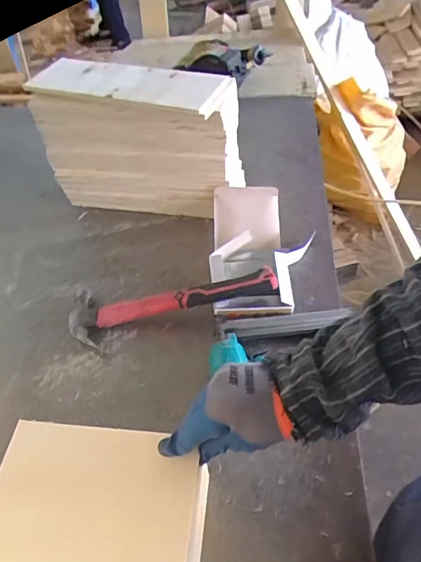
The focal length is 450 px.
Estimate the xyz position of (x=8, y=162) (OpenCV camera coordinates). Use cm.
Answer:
(-45.1, -26.4, 100.2)

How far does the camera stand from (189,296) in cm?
68.7

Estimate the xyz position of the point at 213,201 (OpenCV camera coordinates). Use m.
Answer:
(0.005, -0.152, 0.858)

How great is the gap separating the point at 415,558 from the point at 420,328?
0.262m

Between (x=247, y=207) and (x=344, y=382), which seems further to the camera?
(x=247, y=207)

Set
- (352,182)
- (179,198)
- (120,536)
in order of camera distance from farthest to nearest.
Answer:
(352,182) > (179,198) > (120,536)

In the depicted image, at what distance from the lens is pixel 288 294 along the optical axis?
72.3 cm

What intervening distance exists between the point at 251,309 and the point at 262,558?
12.85 inches

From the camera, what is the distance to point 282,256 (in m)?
0.765

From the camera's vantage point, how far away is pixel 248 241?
0.781 m

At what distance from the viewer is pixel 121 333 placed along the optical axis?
0.712 m

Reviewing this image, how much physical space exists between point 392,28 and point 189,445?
8.673ft

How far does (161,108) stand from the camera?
0.728 m

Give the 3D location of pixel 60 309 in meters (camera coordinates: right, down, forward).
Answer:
(-0.251, 0.047, 0.751)

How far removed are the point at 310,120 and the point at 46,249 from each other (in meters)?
0.754

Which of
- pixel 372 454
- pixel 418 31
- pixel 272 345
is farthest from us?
pixel 418 31

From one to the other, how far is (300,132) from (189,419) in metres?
0.922

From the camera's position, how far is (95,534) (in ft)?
1.430

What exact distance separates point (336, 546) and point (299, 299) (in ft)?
1.161

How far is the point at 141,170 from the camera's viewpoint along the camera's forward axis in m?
0.849

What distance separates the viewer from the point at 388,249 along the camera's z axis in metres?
1.869

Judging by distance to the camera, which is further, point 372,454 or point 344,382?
point 372,454

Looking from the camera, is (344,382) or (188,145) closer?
(344,382)
